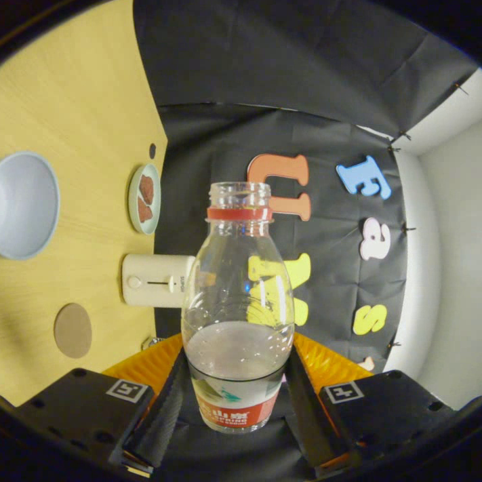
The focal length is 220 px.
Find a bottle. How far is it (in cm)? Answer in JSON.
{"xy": [236, 308], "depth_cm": 9.7}
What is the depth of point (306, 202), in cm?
91.6
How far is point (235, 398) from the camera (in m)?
0.098
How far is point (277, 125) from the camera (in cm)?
89.5
